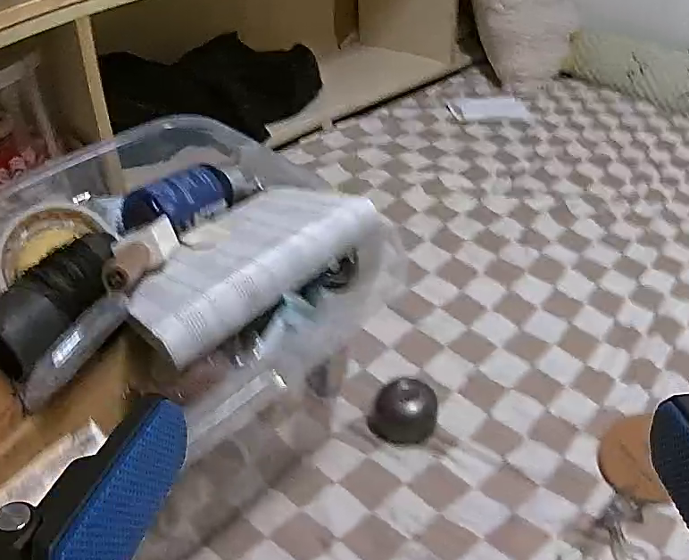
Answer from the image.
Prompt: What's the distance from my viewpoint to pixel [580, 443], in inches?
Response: around 17.1 inches

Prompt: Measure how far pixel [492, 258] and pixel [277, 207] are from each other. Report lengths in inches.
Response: around 13.6 inches

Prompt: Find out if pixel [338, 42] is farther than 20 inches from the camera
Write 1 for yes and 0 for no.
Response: 1

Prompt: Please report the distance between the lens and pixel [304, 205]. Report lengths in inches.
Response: around 13.5 inches

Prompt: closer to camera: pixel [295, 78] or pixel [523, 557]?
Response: pixel [523, 557]

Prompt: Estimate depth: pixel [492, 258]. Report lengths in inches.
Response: around 24.5 inches

